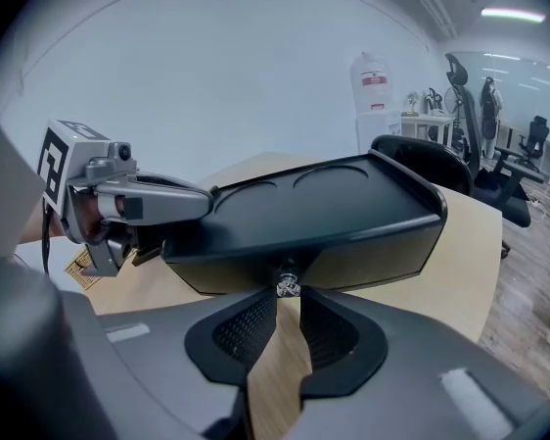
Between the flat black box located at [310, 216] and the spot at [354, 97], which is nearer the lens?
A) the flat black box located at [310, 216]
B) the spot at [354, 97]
A) the flat black box located at [310, 216]
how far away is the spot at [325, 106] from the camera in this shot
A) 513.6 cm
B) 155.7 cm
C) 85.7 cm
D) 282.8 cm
C) 85.7 cm
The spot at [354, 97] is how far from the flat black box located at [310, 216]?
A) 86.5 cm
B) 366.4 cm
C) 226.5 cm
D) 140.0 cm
D) 140.0 cm
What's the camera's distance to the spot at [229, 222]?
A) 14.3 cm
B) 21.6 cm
A) 14.3 cm
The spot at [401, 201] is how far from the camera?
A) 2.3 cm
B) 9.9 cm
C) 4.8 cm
B) 9.9 cm
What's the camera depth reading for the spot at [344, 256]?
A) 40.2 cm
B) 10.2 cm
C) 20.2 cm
B) 10.2 cm
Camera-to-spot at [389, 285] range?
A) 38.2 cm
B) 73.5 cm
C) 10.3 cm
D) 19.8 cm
C) 10.3 cm
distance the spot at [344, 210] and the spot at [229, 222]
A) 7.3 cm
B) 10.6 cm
B) 10.6 cm
